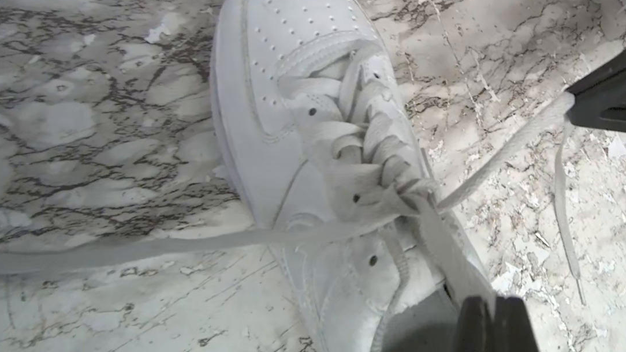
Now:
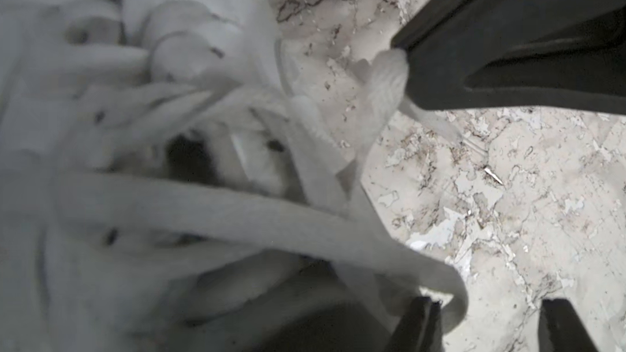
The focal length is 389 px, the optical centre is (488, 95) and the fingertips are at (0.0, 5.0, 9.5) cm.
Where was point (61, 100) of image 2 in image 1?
[328, 187]
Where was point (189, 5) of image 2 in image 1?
[393, 138]
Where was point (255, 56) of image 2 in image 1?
[419, 162]
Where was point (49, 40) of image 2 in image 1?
[322, 156]
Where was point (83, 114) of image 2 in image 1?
[345, 195]
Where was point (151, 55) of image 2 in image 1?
[382, 169]
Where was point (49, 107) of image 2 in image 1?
[321, 189]
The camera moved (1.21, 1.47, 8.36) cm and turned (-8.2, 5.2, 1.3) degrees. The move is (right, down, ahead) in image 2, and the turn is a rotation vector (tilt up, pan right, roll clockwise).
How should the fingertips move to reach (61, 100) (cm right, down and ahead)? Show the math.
Match in image 1: (328, 187)
Lens distortion: small
Corrected for the turn = (328, 187) rotated by (8.2, -5.2, -1.3) degrees = (291, 136)
Disparity in x = 291 - 61 = 230 px
Pixels from centre = 291 - 488 = -197 px
Depth = (focal length * move right - pixels from centre * move ahead) / disparity = (389 * 1.21 - (-197) * 8.36) / 230 = (470.69 - (-1646.92)) / 230 = 2117.61 / 230 = 9.2 cm
Right of the camera = (x - centre x) * depth / focal length = (61 - 488) * 9.2 / 389 = -10.1 cm
Down from the camera = (y - centre y) * depth / focal length = (100 - 95) * 9.2 / 389 = 0.1 cm
From the fingertips = (right, down, depth) - fingertips = (-10.1, 0.1, 9.2) - (0.0, 5.0, 9.5) = (-10.1, -4.9, -0.3) cm
Would the fingertips close on that exact spot? no
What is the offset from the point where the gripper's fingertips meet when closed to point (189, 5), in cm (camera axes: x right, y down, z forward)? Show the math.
Match in image 1: (393, 138)
Lens distortion: small
Corrected for the turn = (393, 138) rotated by (8.2, -5.2, -1.3) degrees = (356, 85)
Disparity in x = 356 - 189 = 167 px
Pixels from centre = 356 - 488 = -132 px
Depth = (focal length * move right - pixels from centre * move ahead) / disparity = (389 * 1.21 - (-132) * 8.36) / 167 = (470.69 - (-1103.52)) / 167 = 1574.21 / 167 = 9.4 cm
Right of the camera ≈ -7.2 cm
Down from the camera ≈ -2.0 cm
From the fingertips = (right, down, depth) - fingertips = (-7.2, -2.0, 9.4) - (0.0, 5.0, 9.5) = (-7.2, -7.0, -0.1) cm
Would the fingertips close on that exact spot? no
